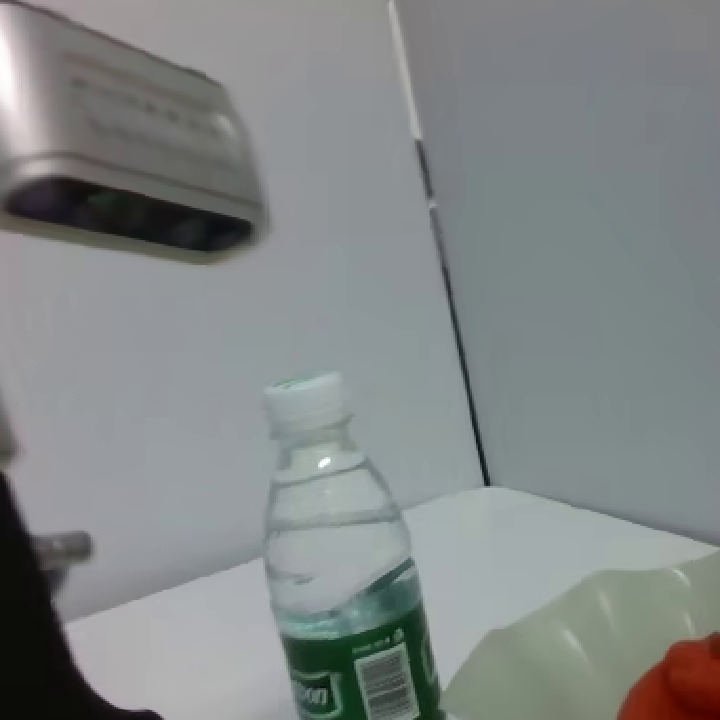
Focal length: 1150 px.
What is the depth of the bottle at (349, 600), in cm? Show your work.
Actual span ≈ 5.9 cm
Edges: (275, 617), (420, 584)
Apparent span = √((420 − 275)² + (617 − 584)²) = 149 px
Depth = focal length × actual span ÷ apparent span = 1150 × 5.9 ÷ 149 = 45.5 cm
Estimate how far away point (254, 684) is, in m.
0.626
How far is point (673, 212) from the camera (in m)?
0.664
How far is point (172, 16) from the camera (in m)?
0.808
